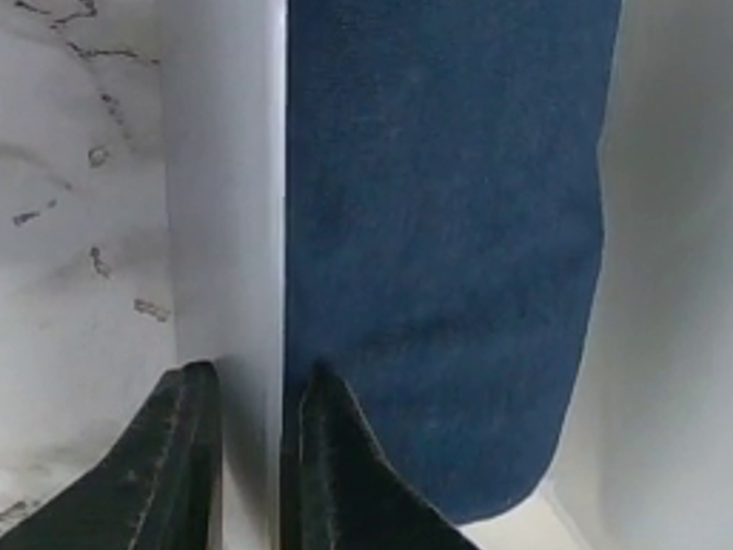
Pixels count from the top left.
In this photo, of the spot at pixel column 597, row 508 and the spot at pixel column 126, row 220, the one closer to the camera is the spot at pixel column 126, row 220.
The spot at pixel column 494, row 12 appears at a camera distance of 13 cm.
The image puts the spot at pixel column 386, row 200 at a depth of 13 cm.
Comparing how far the spot at pixel column 121, row 12 and the spot at pixel column 315, row 545 are from the camera, the nearer is the spot at pixel column 315, row 545.
From where the picture was taken, the spot at pixel column 526, row 406 is about 16 cm away.
distance from the spot at pixel column 494, row 12 to the spot at pixel column 526, row 406 is roughly 6 cm
The spot at pixel column 315, row 545 lies at a distance from the spot at pixel column 126, row 220 of about 9 cm.
